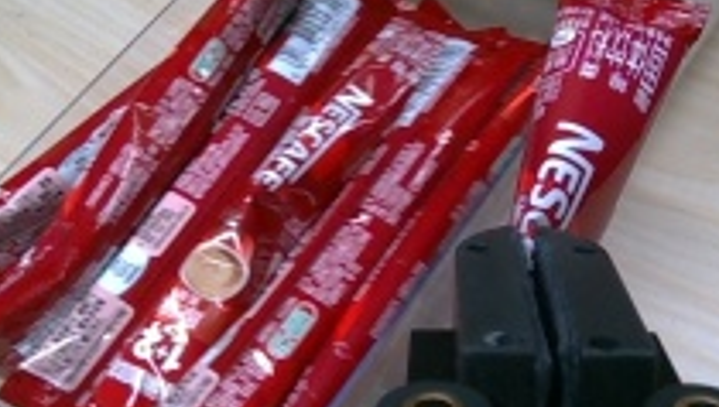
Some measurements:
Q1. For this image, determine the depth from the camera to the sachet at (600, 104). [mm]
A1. approximately 114 millimetres

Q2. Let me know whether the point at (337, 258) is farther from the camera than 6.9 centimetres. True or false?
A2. true

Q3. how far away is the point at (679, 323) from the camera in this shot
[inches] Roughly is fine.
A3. approximately 8 inches

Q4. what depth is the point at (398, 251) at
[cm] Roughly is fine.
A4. approximately 16 centimetres

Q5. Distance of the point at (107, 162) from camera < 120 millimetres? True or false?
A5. false

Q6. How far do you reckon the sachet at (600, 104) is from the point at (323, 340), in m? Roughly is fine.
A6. approximately 0.08 metres

